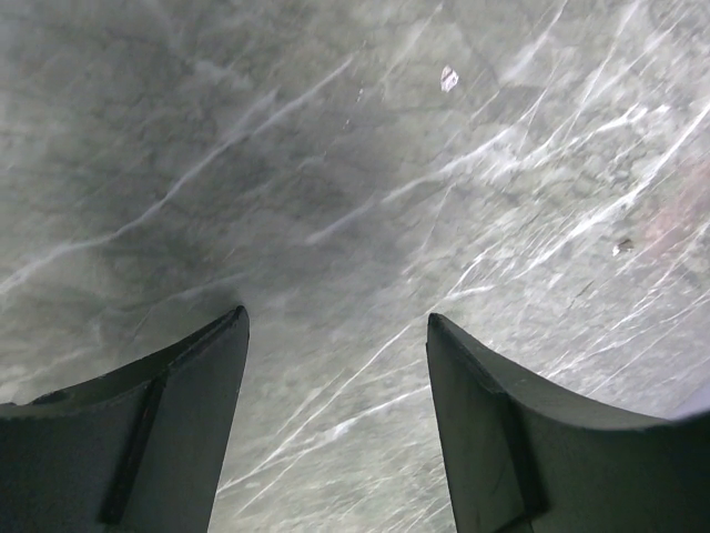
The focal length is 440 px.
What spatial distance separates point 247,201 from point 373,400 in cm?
14.3

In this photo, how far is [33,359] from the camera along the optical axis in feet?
0.416

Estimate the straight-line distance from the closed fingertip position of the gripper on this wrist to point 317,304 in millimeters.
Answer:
19

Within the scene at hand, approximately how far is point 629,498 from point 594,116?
0.163 metres

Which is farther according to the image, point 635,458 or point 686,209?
point 686,209

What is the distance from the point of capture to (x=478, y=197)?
0.552 feet

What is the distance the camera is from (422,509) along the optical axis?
397 millimetres

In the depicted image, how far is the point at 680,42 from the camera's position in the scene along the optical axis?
0.165 meters

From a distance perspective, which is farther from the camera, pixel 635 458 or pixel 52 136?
pixel 52 136

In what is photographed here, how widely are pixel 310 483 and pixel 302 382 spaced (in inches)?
4.11

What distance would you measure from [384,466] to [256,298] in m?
0.199

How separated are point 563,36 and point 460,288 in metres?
0.107

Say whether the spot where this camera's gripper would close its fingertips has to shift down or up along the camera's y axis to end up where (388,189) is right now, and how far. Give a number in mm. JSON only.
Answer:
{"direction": "up", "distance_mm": 45}

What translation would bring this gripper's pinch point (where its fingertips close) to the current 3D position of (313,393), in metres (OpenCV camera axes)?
(-0.013, 0.040, 0.053)

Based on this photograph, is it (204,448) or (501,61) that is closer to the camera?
(204,448)

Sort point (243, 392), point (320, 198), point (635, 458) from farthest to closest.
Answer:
1. point (243, 392)
2. point (320, 198)
3. point (635, 458)

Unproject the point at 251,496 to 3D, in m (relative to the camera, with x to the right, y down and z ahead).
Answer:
(-0.057, 0.126, 0.239)

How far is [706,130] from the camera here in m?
0.211

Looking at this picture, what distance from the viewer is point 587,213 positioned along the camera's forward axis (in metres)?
0.211

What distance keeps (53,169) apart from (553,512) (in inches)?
4.70

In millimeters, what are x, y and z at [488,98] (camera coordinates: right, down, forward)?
(44, -56, 141)

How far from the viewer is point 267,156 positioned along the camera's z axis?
4.73 inches

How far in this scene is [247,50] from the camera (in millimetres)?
102

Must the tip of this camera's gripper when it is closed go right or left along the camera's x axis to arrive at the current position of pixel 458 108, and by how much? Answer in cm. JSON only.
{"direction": "right", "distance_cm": 4.0}

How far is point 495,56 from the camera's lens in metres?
0.132

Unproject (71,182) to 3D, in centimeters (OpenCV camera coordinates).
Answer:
(-6.7, -2.1, 10.2)

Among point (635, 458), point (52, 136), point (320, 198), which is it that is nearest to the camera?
point (635, 458)
